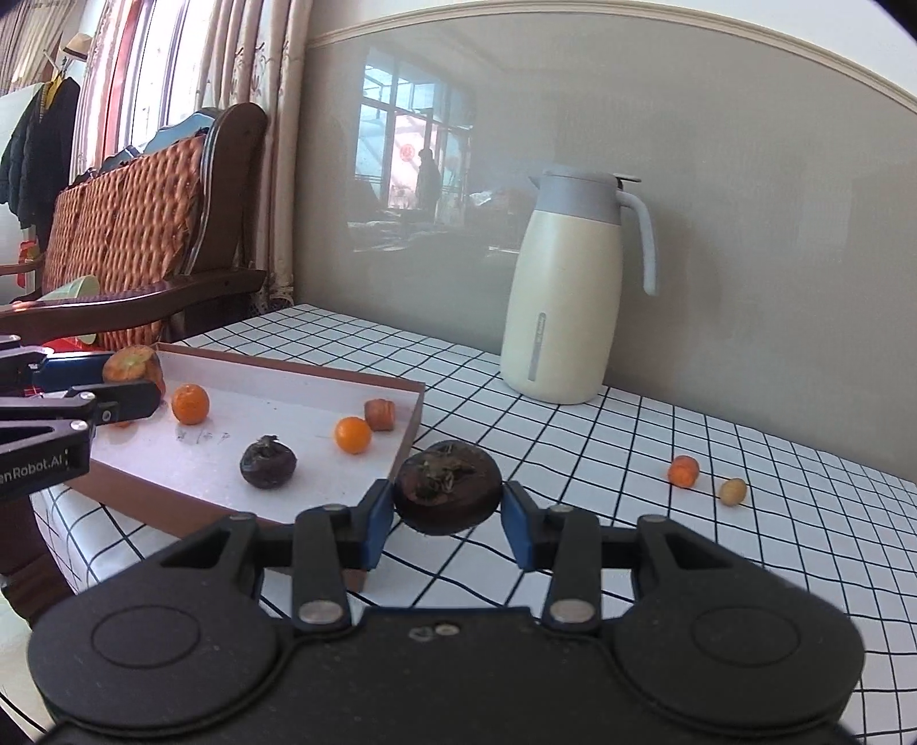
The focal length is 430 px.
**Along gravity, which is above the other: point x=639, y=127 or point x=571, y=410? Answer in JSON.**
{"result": "point x=639, y=127"}

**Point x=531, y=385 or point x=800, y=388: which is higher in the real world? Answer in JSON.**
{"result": "point x=800, y=388"}

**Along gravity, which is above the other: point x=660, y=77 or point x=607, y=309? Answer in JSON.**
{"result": "point x=660, y=77"}

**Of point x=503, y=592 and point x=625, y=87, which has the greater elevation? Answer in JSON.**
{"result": "point x=625, y=87"}

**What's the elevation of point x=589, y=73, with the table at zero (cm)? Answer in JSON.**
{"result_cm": 43.6}

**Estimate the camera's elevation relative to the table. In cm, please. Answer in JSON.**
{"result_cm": 21.3}

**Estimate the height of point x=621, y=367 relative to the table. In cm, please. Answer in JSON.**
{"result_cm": 2.3}

